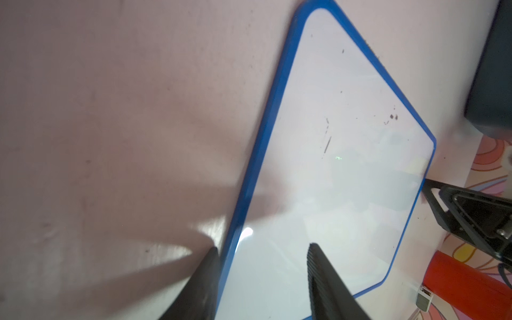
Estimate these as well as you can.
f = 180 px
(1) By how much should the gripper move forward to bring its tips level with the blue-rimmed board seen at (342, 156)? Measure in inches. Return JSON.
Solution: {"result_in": 2.5}
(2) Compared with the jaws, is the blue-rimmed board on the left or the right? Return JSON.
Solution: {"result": "right"}
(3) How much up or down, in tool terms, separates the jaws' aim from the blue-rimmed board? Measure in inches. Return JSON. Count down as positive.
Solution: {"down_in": -1.0}
